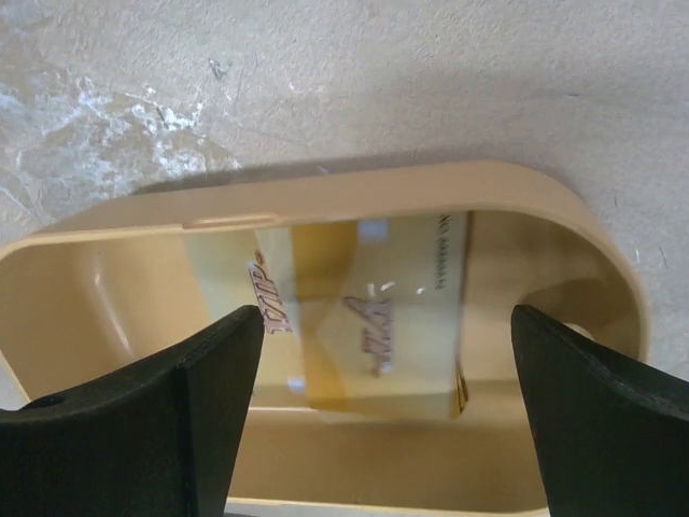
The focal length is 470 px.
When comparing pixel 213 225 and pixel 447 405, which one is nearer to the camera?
pixel 213 225

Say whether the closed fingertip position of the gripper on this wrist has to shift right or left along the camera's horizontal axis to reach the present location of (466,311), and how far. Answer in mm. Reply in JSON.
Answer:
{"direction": "right", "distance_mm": 27}

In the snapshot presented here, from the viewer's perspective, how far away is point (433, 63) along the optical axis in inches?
4.98

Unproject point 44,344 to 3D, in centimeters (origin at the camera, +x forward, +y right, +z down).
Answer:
(16.8, -10.1, 2.9)

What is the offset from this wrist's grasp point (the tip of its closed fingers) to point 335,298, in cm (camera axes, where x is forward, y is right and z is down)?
(0.4, -1.6, -0.5)

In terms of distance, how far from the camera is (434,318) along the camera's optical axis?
0.15 metres

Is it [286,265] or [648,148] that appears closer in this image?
[648,148]

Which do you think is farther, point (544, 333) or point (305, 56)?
point (305, 56)

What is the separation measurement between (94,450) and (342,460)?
112mm

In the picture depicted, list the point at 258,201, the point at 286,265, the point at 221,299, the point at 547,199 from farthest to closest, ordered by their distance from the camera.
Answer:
the point at 221,299 > the point at 286,265 > the point at 258,201 > the point at 547,199

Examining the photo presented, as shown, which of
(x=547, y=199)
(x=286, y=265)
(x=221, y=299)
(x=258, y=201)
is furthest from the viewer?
(x=221, y=299)

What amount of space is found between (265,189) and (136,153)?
0.05 meters

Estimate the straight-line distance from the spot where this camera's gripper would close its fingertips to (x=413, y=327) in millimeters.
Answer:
11

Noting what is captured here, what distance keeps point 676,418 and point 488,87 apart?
95 millimetres

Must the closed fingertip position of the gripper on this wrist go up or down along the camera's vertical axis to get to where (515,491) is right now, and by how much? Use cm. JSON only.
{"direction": "down", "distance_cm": 5.6}

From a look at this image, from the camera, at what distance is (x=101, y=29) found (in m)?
0.15

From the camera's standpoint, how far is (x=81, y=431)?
6.6 cm

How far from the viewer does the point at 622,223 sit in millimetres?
131

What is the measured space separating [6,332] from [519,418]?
17.2 centimetres

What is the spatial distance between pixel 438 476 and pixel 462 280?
66mm

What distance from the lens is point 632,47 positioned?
0.367 feet

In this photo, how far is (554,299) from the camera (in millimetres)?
143

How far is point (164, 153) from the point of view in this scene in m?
0.16

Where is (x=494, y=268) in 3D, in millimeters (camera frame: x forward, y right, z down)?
(144, 47, 3)

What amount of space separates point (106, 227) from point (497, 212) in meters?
0.11

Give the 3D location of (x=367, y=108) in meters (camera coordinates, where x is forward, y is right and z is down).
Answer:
(0.136, 0.007, -0.044)

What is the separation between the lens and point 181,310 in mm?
184
